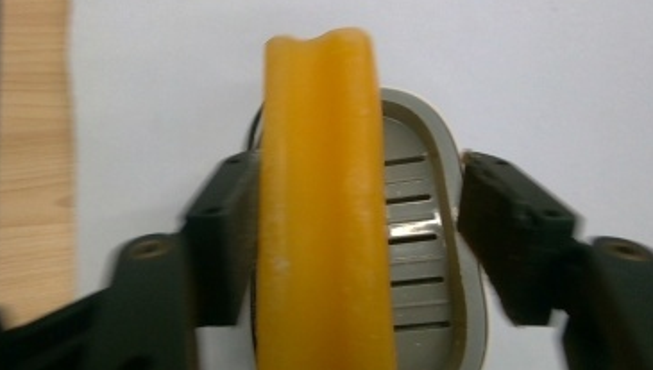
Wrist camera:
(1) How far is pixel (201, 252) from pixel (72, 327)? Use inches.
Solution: 1.0 in.
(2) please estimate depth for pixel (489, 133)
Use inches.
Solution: 8.6 in.
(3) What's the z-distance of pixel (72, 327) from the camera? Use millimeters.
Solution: 68 mm.
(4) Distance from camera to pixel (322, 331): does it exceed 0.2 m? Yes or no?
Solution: No.
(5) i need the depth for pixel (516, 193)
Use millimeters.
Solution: 83 mm.
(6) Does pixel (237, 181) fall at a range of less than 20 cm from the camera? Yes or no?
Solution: Yes.
